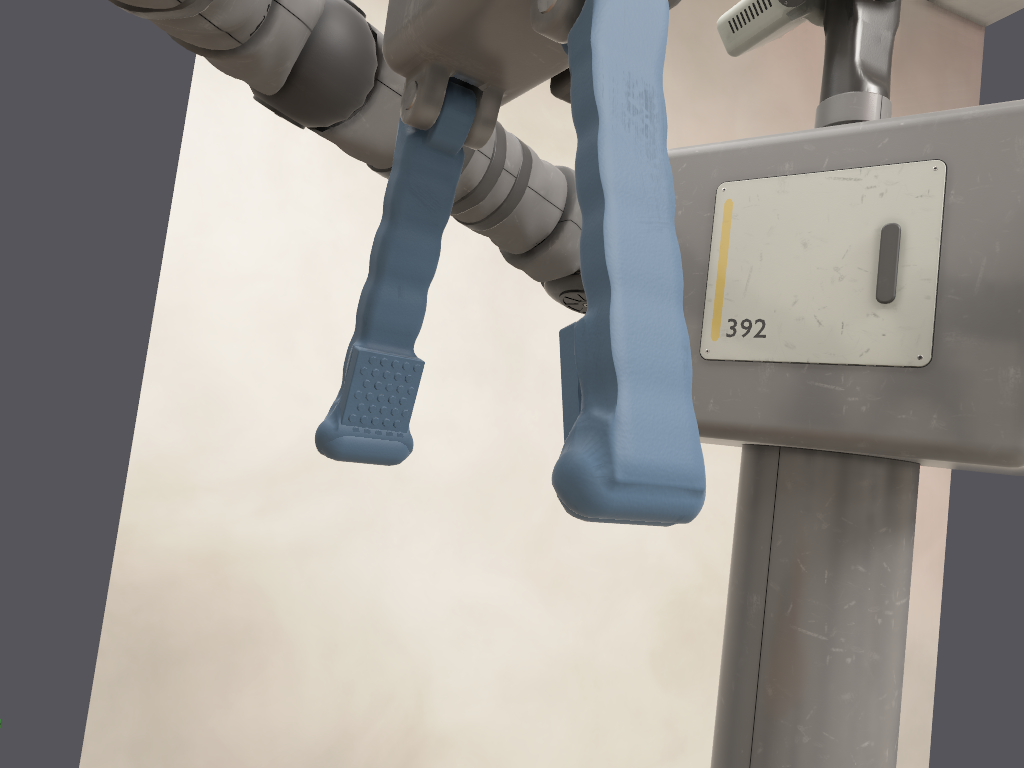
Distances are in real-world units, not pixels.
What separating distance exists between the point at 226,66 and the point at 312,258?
4.275 ft

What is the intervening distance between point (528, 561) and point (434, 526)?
27.0cm

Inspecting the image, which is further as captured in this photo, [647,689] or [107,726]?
[647,689]

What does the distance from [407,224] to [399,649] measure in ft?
5.586

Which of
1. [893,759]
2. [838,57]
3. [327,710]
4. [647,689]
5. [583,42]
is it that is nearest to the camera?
[583,42]

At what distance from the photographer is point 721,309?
0.655 m

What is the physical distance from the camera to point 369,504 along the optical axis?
177.7 centimetres

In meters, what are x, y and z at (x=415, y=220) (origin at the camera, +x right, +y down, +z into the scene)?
(-0.033, -0.056, 0.255)

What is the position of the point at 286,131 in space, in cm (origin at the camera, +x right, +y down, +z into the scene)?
(-52.0, -58.3, 173.1)

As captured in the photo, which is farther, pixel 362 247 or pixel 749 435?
pixel 362 247

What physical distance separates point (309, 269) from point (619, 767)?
1.519 m

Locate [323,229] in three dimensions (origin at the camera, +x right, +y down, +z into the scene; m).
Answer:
(-0.441, -0.362, 1.756)

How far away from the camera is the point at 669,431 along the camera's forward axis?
148 mm

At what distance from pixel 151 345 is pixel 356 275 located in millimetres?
473

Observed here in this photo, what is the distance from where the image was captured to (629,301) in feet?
0.496

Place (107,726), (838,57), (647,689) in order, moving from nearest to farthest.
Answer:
(838,57)
(107,726)
(647,689)

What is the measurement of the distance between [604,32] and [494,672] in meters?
1.892

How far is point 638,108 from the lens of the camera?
0.556 feet

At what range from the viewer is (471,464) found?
1.874m

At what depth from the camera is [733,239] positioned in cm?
65.8

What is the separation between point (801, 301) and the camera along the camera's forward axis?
2.024 feet

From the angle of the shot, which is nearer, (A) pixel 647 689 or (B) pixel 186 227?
(B) pixel 186 227

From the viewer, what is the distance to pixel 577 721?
1.962 metres
